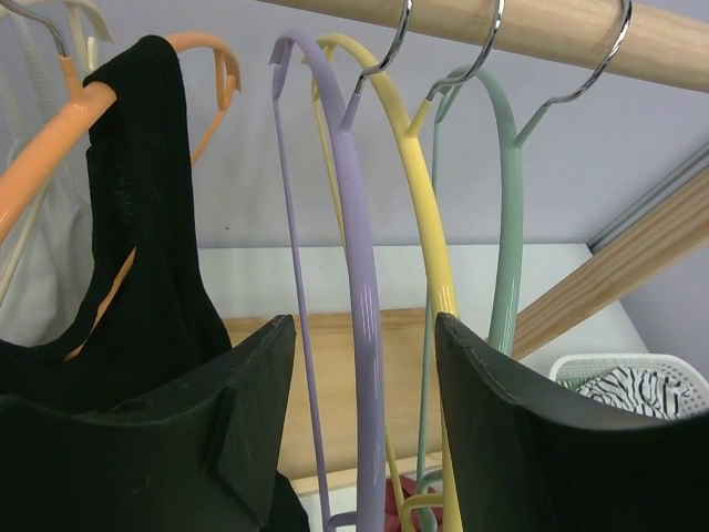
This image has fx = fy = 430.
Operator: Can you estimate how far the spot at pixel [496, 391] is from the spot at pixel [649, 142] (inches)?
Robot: 34.4 in
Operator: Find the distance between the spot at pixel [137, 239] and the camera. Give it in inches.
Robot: 9.2 in
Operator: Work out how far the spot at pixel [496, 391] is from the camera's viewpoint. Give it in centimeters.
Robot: 8.1 cm
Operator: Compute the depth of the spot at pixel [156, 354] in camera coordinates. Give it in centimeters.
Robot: 27.2 cm
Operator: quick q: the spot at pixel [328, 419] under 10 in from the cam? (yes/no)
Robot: No
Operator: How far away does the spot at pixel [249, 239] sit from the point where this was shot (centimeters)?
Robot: 73.5 cm
